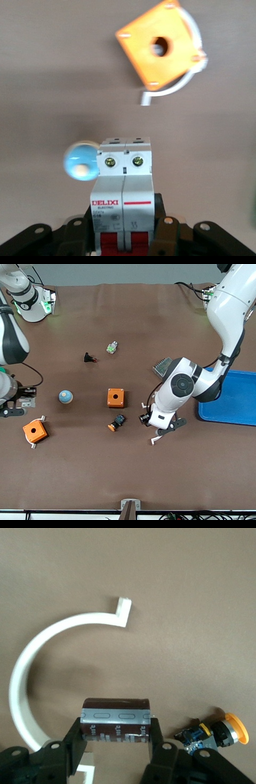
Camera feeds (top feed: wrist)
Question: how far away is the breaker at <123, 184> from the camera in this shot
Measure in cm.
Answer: 12.8 centimetres

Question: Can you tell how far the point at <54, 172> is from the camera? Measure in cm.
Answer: 36.5 centimetres

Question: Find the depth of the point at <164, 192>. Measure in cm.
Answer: 36.8 centimetres

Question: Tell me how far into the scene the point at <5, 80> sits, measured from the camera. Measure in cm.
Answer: 31.8 centimetres

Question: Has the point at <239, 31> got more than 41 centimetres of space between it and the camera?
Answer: no

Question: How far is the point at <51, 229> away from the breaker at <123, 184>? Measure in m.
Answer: 0.046 metres

